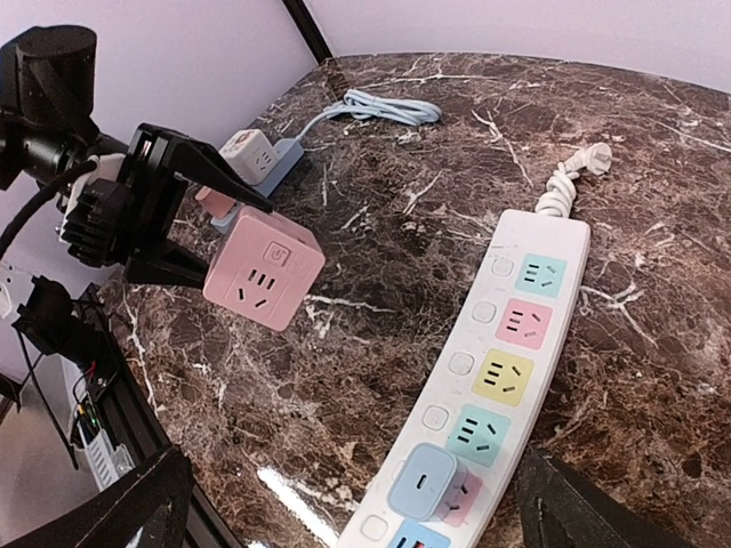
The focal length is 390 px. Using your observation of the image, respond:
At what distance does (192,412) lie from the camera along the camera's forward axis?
1.203 feet

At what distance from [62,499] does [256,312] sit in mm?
450

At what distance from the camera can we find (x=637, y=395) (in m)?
0.214

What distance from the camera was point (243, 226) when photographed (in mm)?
219

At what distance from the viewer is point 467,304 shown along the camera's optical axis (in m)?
0.285

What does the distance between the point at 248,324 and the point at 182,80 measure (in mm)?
544

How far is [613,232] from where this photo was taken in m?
0.291

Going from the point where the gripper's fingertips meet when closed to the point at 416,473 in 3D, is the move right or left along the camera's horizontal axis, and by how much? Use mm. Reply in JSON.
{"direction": "right", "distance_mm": 32}

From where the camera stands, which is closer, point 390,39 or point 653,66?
point 653,66

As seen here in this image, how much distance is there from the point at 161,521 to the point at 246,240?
0.167 m

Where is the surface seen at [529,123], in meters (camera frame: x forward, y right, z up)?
(0.410, 0.206, 0.179)

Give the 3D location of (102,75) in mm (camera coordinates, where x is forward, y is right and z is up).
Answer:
(537, -452, 356)

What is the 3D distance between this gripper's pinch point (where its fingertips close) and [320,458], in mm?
218

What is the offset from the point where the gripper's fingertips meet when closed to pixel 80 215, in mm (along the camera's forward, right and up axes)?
(58, -129, 80)

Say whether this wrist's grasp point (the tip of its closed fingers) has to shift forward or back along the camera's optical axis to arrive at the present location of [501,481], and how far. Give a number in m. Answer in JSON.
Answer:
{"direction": "forward", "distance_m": 0.109}

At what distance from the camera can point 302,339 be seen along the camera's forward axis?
14.37 inches

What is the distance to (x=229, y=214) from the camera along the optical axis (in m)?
0.503

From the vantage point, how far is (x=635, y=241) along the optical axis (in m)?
0.276

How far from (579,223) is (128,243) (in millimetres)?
341

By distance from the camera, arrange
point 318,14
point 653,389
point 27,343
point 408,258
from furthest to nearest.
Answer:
point 318,14, point 27,343, point 408,258, point 653,389

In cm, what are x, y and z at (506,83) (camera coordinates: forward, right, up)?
(47.4, 21.1, 26.6)

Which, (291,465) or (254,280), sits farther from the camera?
(291,465)

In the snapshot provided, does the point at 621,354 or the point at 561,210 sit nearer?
the point at 621,354

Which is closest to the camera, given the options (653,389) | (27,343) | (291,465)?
(653,389)

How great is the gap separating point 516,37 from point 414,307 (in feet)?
1.598

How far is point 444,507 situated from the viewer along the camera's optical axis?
0.617 ft

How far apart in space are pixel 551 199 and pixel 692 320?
156 millimetres
